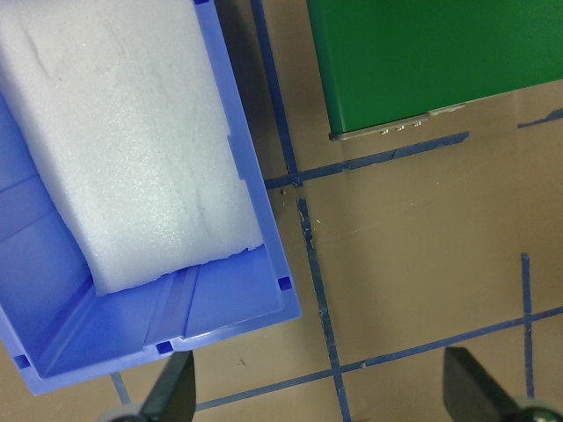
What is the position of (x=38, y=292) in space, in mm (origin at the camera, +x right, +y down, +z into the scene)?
(-189, 63, 310)

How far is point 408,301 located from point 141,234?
298 millimetres

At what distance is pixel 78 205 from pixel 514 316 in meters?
0.49

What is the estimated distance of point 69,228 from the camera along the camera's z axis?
0.36 metres

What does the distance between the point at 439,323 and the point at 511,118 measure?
9.43 inches

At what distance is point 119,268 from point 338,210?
0.22 meters

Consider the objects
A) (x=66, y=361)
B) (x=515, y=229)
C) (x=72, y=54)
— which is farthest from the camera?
(x=515, y=229)

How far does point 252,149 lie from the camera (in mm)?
254

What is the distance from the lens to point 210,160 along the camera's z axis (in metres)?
0.36

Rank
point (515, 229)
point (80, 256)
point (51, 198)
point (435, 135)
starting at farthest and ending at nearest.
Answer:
point (515, 229) → point (435, 135) → point (80, 256) → point (51, 198)

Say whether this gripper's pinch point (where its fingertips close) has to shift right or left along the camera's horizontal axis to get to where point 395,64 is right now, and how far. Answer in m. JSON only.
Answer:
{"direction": "right", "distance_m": 0.074}

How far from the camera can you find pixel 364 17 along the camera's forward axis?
307 millimetres

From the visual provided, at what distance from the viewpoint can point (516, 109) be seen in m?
0.41

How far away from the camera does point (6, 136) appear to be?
32.2 cm

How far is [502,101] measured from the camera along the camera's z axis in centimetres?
40.7

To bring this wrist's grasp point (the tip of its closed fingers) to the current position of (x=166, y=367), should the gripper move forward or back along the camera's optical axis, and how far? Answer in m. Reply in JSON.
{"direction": "back", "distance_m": 0.029}

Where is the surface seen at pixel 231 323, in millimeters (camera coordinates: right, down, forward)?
(-39, 81, 293)

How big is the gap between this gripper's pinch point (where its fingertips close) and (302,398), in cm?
36.3

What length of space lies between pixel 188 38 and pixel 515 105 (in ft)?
1.06

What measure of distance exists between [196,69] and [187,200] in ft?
0.37

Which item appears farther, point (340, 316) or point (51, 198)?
point (340, 316)

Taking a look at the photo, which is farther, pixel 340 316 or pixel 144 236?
pixel 340 316

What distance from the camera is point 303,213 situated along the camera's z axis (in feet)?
1.37

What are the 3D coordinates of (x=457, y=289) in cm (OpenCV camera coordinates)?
(19.7, 9.1, 46.5)

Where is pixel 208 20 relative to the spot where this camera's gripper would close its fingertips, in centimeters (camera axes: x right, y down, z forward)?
(-5.7, -16.9, 7.5)

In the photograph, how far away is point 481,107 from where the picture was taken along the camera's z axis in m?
0.41

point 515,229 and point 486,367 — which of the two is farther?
point 486,367
